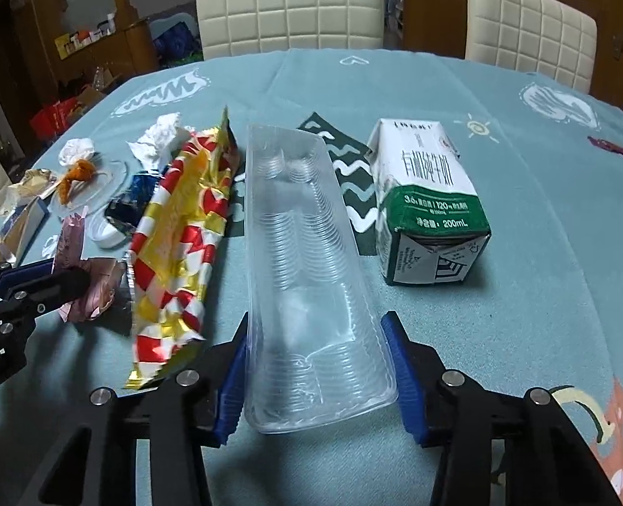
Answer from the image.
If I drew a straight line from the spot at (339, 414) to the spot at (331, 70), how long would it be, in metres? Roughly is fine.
0.39 m.
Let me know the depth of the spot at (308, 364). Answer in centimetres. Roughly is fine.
12 cm.
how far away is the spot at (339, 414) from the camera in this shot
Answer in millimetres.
103 mm.
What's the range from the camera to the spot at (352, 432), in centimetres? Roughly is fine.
11 cm.
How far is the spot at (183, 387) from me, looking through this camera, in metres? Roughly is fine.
0.07 m.
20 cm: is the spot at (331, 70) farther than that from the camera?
Yes.
